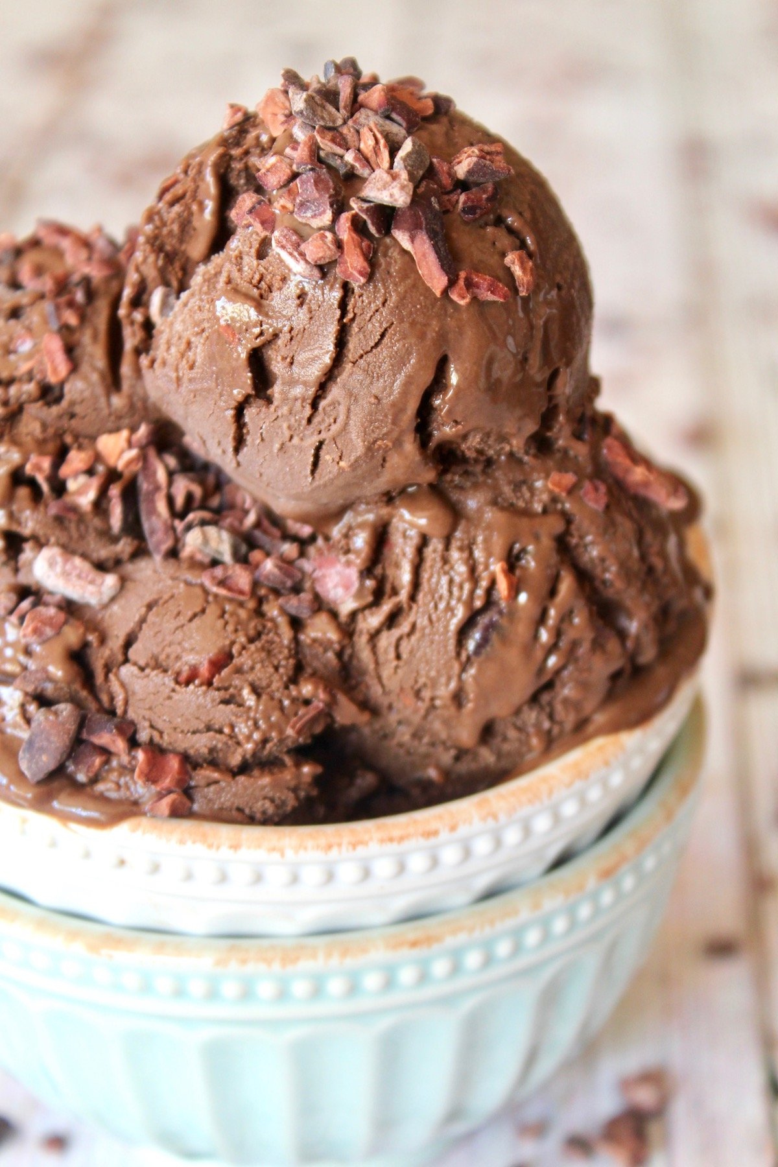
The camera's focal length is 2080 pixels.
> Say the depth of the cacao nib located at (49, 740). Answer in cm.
25.1cm
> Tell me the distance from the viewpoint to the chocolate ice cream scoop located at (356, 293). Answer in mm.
242mm
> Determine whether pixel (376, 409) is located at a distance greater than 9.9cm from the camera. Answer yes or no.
Yes
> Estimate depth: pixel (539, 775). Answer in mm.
260mm
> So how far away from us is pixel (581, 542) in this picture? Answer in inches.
10.4in
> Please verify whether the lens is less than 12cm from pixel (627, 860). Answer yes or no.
No
